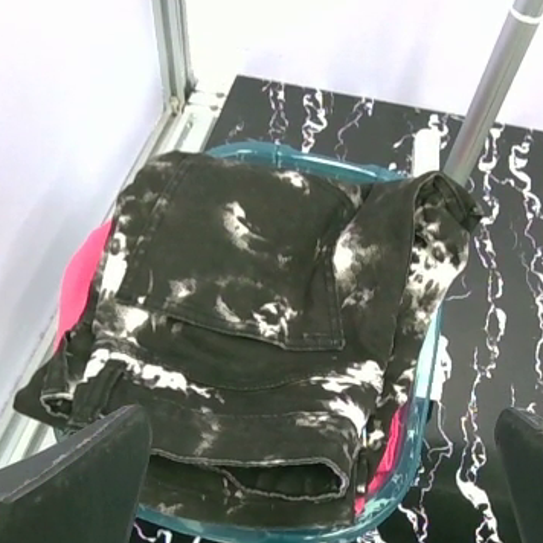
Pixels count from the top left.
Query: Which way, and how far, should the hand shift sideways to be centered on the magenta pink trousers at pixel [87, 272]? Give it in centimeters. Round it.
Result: About 18 cm left, I think.
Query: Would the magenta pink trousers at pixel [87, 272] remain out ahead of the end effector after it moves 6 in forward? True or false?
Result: True
